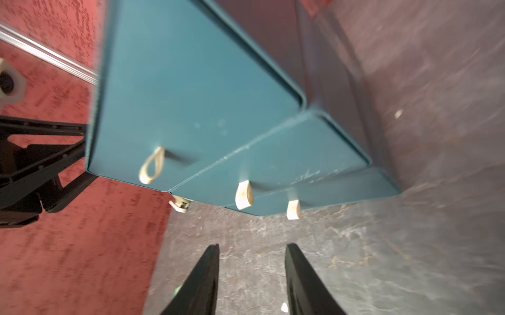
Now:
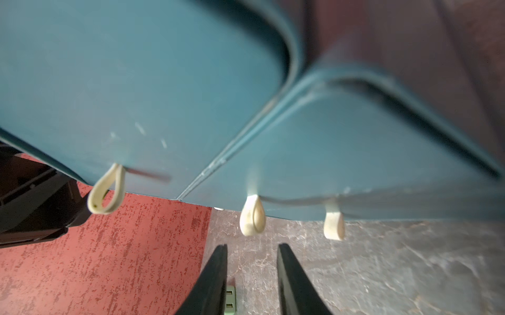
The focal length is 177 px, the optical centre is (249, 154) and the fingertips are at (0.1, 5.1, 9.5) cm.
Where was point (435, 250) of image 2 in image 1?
[344, 226]
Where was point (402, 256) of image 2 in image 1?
[327, 233]
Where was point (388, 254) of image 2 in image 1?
[320, 233]
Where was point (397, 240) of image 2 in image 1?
[325, 223]
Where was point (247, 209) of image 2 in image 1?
[241, 189]
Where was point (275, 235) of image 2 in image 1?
[239, 230]
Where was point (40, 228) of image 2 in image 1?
[25, 210]
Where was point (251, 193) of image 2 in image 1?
[242, 180]
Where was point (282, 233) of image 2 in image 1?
[245, 228]
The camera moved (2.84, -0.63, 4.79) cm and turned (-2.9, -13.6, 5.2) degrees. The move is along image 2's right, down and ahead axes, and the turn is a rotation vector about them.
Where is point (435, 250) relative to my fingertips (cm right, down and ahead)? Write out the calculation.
In image 1: (344, 226)
Lens distortion: small
Corrected for the turn = (344, 226) rotated by (2.9, 13.6, -5.2) degrees = (412, 216)
Parallax in y = 216 - 250 = -34 px
Pixels from centre = 216 - 154 = 62 px
Depth = (focal length * move down - pixels from centre * move ahead) / parallax = (177 * (-0.63) - 62 * 4.79) / (-34) = (-111.51 - 296.98) / (-34) = -408.49 / (-34) = 12.0 cm
Right of the camera ~ 12.7 cm
Down from the camera ~ 6.1 cm
From the fingertips = (right, down, depth) - fingertips = (12.7, 6.1, 12.0) - (0.1, 5.1, 9.5) = (12.6, 1.0, 2.5) cm
Would the fingertips close on that exact spot? no
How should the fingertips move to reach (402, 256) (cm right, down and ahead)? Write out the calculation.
In image 1: (327, 233)
Lens distortion: small
Corrected for the turn = (327, 233) rotated by (2.9, 13.6, -5.2) degrees = (390, 223)
Parallax in y = 223 - 256 = -33 px
Pixels from centre = 223 - 154 = 69 px
Depth = (focal length * move down - pixels from centre * move ahead) / parallax = (177 * (-0.63) - 69 * 4.79) / (-33) = (-111.51 - 330.51) / (-33) = -442.02 / (-33) = 13.4 cm
Right of the camera ~ 11.6 cm
Down from the camera ~ 7.2 cm
From the fingertips = (right, down, depth) - fingertips = (11.6, 7.2, 13.4) - (0.1, 5.1, 9.5) = (11.5, 2.1, 3.9) cm
Would the fingertips close on that exact spot? no
